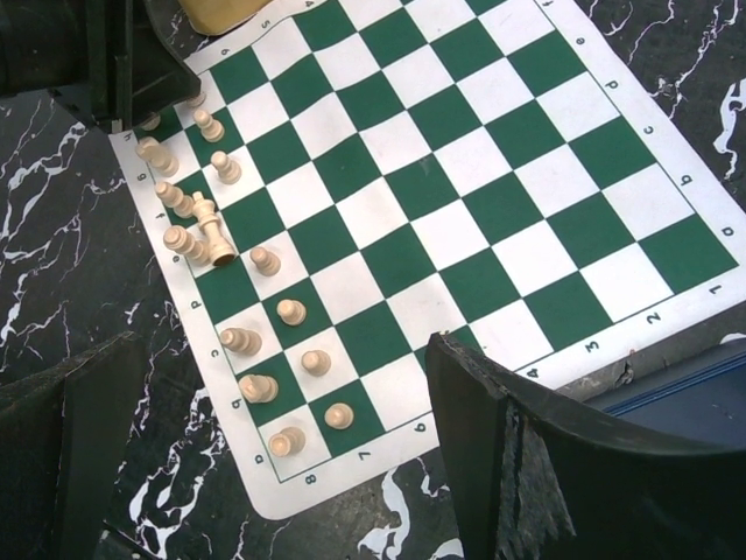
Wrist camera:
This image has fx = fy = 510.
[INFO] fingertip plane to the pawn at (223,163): 20 cm
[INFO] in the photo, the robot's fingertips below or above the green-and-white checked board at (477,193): below
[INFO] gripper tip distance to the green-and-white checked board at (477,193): 22 cm
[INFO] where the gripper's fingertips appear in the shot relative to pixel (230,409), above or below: above
